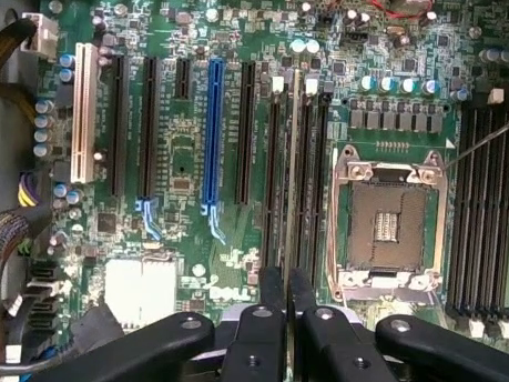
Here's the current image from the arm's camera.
The CPU socket has a width of 3.0 inches.
The image puts the CPU socket at a depth of 11.2 inches.
